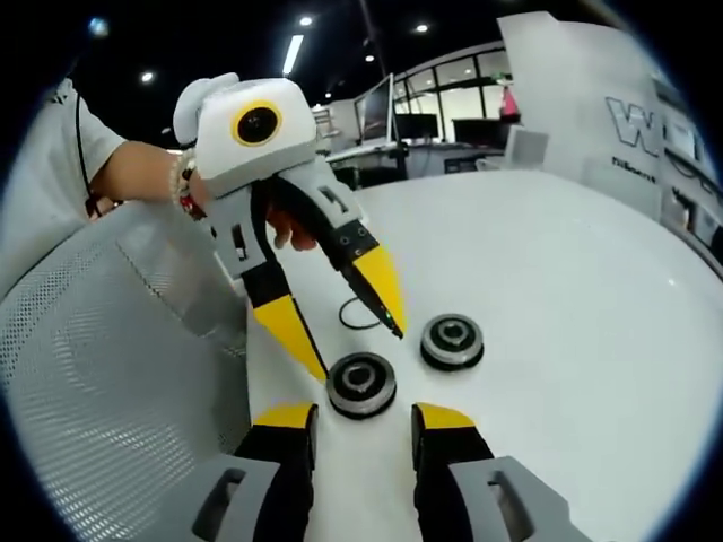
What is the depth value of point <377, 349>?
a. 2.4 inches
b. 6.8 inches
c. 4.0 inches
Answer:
b
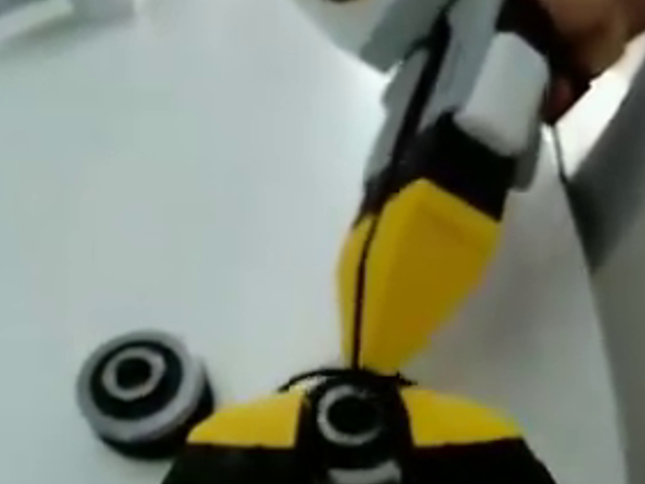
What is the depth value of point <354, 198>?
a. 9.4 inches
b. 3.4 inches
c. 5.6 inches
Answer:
a
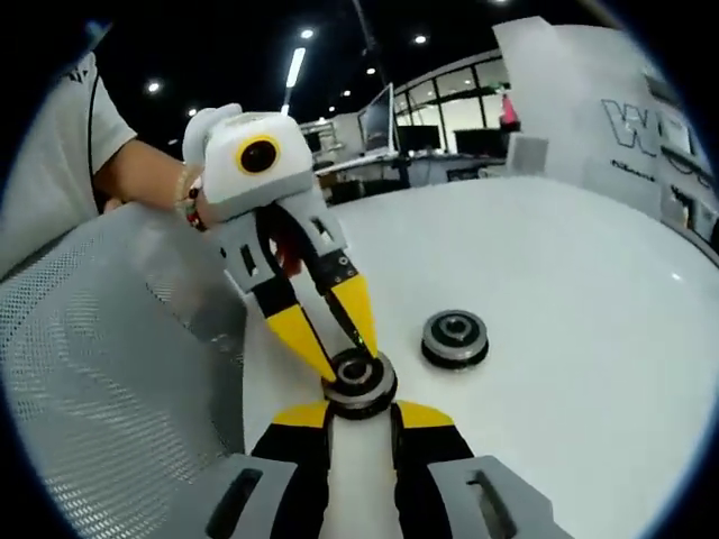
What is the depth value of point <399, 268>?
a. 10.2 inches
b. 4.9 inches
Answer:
a
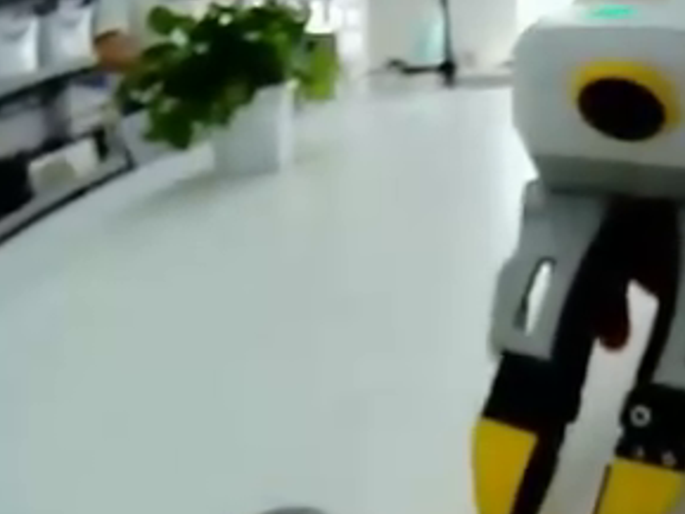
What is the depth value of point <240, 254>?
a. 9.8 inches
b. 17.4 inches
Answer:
b
